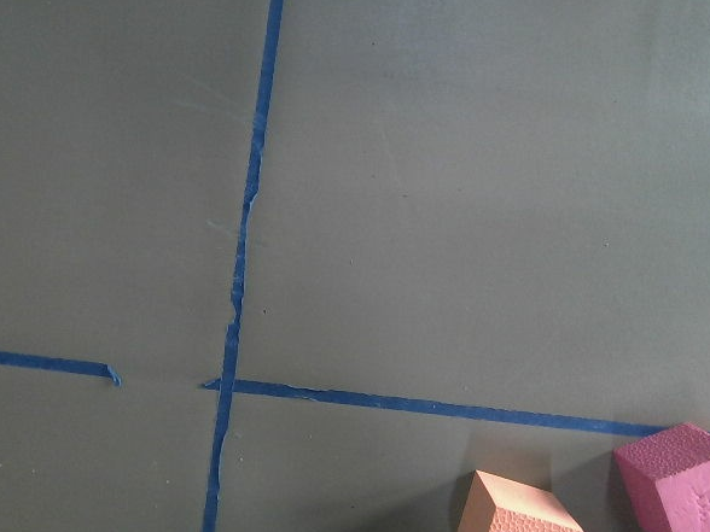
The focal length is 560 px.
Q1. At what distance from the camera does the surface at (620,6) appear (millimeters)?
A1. Somewhere near 412 mm.

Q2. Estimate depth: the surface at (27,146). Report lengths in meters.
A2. The depth is 0.414 m.

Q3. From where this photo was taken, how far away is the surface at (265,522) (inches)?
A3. Close to 16.5 in.

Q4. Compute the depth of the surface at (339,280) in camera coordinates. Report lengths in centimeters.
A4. I'd estimate 41.6 cm.

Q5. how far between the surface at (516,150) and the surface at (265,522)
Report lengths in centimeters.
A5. About 33.5 cm, straight-line.

